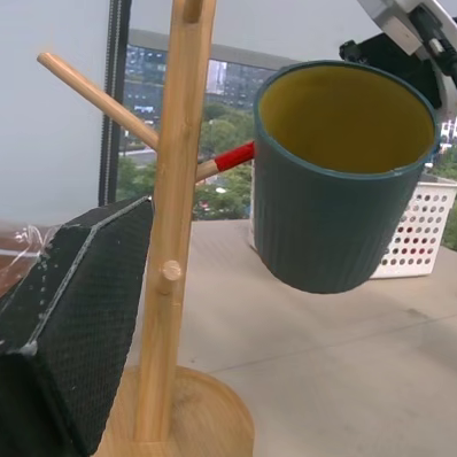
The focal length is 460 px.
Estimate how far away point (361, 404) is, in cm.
34.0
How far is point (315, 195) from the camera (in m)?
0.186
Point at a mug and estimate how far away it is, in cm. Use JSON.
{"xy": [348, 184], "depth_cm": 17.8}
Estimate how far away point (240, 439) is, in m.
0.271
